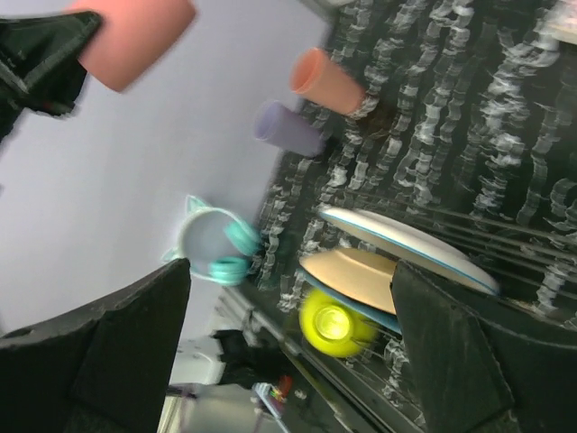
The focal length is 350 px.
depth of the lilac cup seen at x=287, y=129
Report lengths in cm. 69.6 cm.
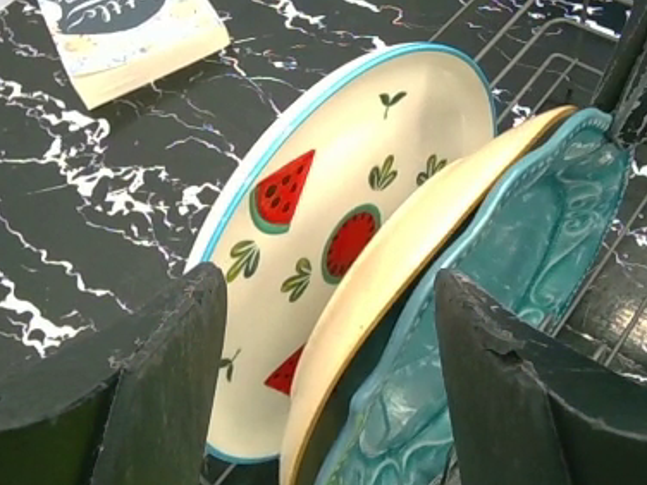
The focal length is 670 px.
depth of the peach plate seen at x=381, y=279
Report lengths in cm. 20.1 cm.
